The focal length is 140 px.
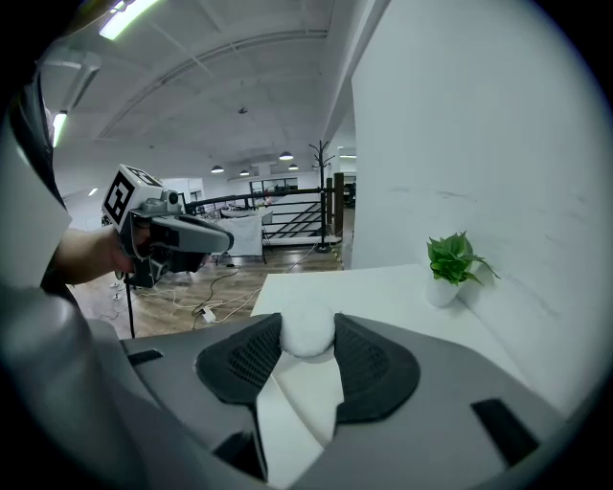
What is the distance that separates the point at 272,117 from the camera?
10.585 feet

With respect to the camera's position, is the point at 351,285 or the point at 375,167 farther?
the point at 375,167

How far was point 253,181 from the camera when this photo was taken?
4.324 metres

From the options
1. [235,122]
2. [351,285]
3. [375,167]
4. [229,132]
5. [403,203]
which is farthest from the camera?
[229,132]

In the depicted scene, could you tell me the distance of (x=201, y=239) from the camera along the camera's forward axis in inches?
6.03

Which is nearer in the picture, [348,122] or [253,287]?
[253,287]

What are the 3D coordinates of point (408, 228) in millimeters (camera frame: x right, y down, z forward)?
(464, -73, 590)

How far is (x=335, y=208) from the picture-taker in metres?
2.610

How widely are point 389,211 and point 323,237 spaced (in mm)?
1809

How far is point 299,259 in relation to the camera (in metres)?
2.289

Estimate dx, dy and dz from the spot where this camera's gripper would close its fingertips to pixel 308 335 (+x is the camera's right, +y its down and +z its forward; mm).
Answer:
(7, 10, -18)

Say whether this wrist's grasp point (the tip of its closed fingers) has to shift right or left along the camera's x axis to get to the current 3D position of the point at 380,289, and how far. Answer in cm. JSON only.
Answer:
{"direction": "right", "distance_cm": 23.3}

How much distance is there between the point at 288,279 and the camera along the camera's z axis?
1.615ft

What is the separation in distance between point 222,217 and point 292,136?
3761 mm

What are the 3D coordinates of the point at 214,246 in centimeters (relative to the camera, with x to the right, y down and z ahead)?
(-12.0, 0.3, 16.3)

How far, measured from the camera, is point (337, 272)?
20.48 inches

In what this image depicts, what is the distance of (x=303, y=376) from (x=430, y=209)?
64.0 cm

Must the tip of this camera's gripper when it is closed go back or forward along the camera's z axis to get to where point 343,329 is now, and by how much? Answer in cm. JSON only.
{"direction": "back", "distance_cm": 2.0}

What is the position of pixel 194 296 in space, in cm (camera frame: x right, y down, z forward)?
(-141.1, 65.0, 145.6)

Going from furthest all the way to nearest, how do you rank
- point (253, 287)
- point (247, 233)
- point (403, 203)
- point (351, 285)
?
point (247, 233) > point (253, 287) > point (403, 203) > point (351, 285)

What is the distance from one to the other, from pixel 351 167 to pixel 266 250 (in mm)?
3492

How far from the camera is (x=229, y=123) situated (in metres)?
3.137

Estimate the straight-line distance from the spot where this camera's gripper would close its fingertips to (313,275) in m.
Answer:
0.412

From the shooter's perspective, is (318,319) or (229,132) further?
(229,132)

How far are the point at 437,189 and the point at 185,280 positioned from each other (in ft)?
9.111

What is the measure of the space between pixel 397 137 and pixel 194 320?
2.123 meters

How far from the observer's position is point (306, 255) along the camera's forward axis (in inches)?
95.72
